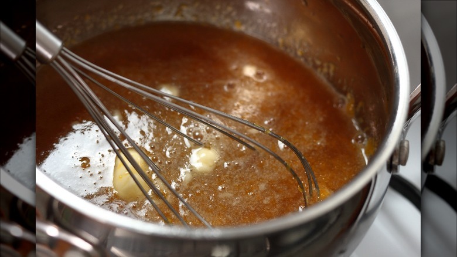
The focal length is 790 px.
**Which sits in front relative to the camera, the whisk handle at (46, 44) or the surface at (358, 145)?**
The whisk handle at (46, 44)

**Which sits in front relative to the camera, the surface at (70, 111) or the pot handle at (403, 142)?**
The pot handle at (403, 142)

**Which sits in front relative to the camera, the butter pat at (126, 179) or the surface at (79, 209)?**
The surface at (79, 209)

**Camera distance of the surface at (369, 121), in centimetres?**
44.6 centimetres

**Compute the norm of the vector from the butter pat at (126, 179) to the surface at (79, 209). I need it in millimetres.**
92 millimetres

